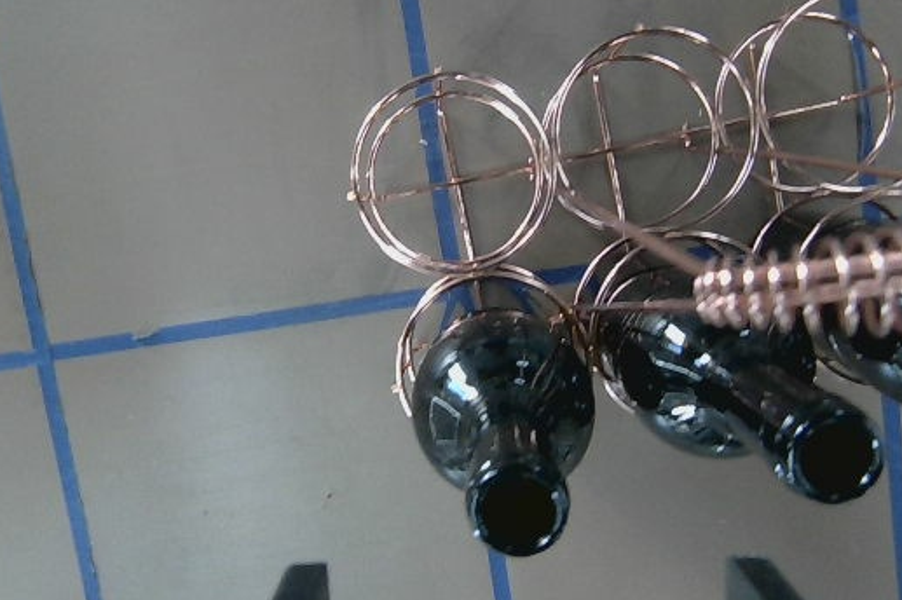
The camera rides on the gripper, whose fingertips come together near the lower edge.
What's the vertical misalignment between the gripper heading and the bottle seen at column 501, row 398, seen in the wrist cam? Answer in a sentence.
On the wrist cam picture, the bottle seen at column 501, row 398 is away from where the fingers aim, vertically, by 1.4 centimetres up.
How far should the end effector advance along its axis to be level with the bottle seen at column 501, row 398? Answer in a sentence.
The remaining forward travel before the fingers are even with the bottle seen at column 501, row 398 is 10.9 centimetres.
